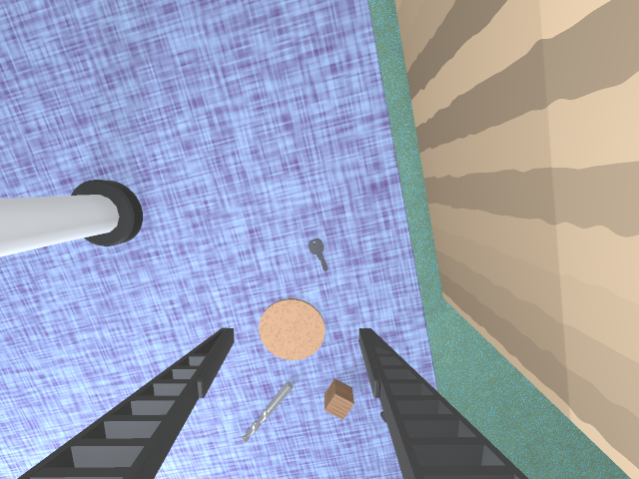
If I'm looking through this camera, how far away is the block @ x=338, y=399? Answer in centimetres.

Approximately 38.6 cm

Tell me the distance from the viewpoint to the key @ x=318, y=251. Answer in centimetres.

Approximately 37.3 cm

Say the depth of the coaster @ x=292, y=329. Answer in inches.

Approximately 15.6 in

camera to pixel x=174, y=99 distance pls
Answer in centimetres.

Approximately 34.2 cm

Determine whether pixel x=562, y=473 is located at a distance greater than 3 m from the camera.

No

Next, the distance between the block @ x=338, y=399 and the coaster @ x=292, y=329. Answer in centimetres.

Approximately 12.0 cm

